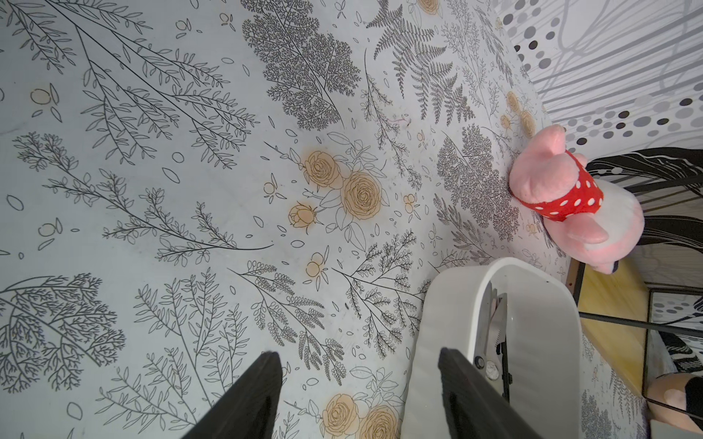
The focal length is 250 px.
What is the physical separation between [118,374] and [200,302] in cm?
4.6

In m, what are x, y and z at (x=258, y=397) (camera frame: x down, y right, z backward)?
(0.051, -0.030, -0.076)

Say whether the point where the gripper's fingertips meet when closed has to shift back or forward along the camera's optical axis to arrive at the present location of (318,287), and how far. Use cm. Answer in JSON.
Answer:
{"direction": "forward", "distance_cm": 8.6}

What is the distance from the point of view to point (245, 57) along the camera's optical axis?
0.559ft

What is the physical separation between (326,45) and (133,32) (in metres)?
0.124

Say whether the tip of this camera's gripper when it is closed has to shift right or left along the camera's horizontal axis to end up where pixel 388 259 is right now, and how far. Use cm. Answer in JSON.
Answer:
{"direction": "right", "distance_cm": 2.8}

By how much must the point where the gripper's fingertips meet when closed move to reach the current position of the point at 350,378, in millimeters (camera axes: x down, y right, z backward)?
(61, -4, -91)

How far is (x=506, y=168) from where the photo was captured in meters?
0.313

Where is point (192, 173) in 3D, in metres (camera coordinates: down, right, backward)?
(-0.027, -0.099, -0.150)

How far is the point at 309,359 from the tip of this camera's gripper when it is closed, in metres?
0.094

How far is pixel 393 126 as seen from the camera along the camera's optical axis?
229 mm

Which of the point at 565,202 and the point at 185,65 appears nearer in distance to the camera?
the point at 185,65

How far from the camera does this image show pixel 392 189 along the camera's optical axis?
0.223 metres

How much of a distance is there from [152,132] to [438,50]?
275 mm

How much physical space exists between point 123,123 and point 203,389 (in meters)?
0.147

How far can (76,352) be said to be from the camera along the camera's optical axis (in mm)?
120

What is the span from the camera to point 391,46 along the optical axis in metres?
0.237

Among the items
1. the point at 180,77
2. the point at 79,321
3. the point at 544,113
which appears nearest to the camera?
the point at 79,321

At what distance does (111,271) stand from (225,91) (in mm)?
118

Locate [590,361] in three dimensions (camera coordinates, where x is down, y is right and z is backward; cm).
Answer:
(20.0, 35.6, -37.4)

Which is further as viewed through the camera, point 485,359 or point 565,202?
point 565,202

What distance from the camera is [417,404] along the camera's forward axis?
18.8 centimetres

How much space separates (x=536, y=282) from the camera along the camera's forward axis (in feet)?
0.760

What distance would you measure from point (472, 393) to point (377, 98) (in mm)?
214

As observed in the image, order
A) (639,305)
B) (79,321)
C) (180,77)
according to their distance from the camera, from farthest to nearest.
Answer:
(639,305) → (180,77) → (79,321)

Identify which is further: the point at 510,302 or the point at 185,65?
the point at 510,302

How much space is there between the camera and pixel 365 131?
0.702ft
